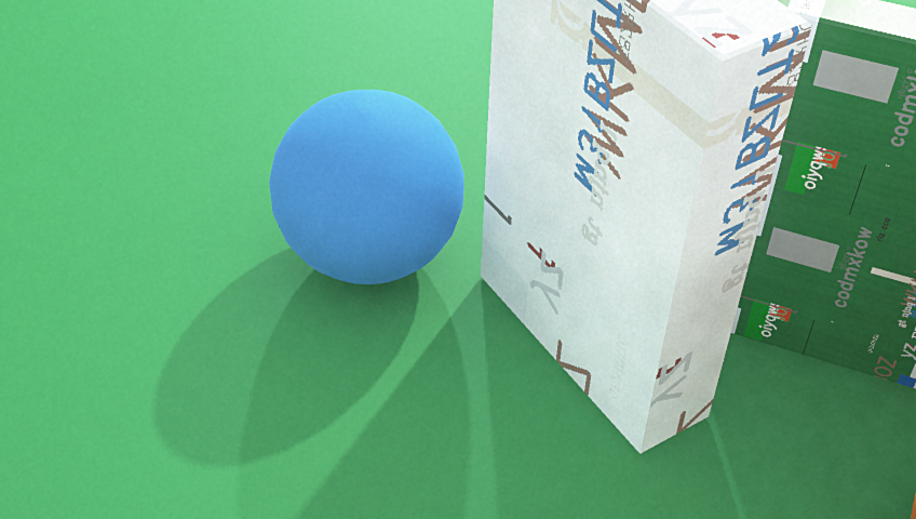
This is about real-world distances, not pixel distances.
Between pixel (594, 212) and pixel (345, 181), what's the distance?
3in.

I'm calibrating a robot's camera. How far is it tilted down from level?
45°.

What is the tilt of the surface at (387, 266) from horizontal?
77°.

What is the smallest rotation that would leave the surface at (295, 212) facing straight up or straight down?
76°.

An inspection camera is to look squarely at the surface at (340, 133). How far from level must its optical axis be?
67°.

